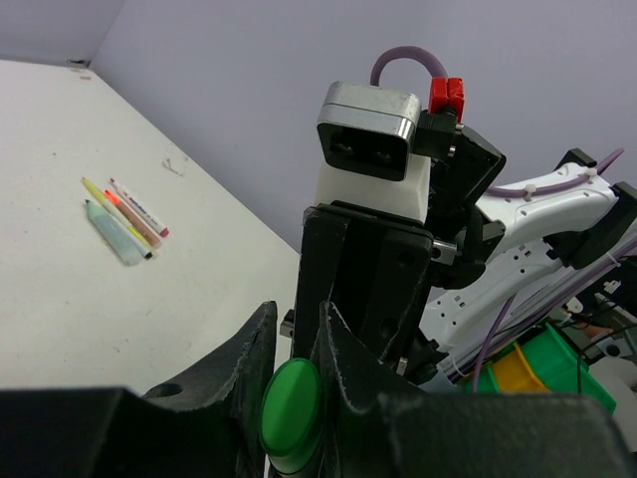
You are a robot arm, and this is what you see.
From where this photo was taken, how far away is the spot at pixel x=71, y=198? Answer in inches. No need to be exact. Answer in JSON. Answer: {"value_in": 19}
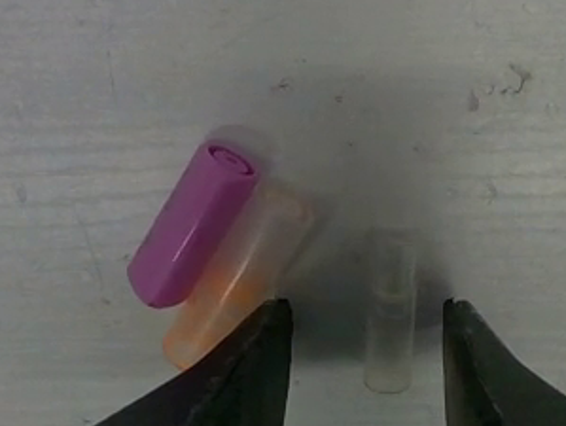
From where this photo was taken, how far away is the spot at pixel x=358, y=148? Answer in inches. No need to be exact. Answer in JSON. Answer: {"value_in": 5}
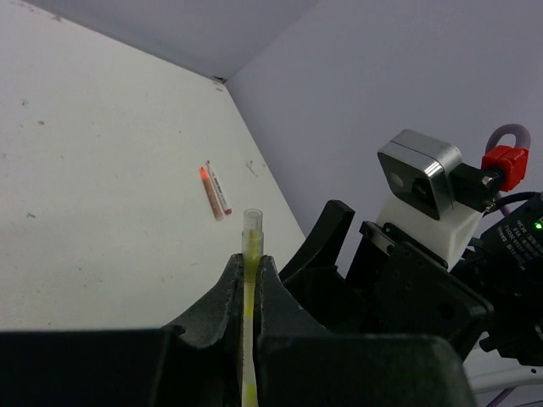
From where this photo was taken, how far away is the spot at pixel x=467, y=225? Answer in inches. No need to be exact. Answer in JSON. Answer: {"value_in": 7}
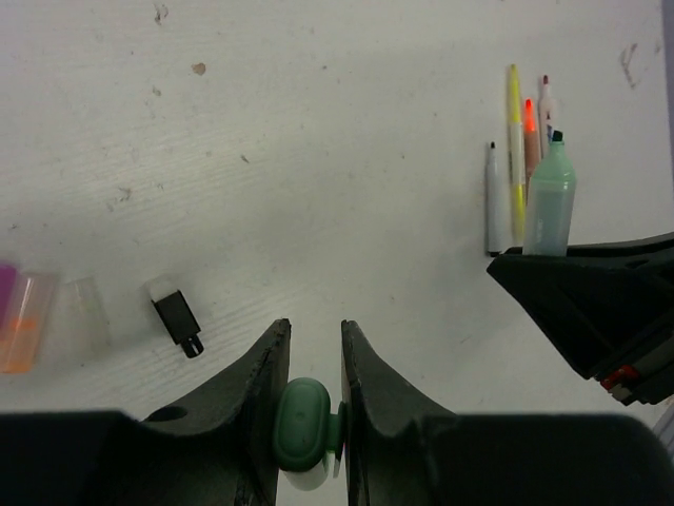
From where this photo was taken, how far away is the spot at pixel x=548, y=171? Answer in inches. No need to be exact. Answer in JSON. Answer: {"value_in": 9}
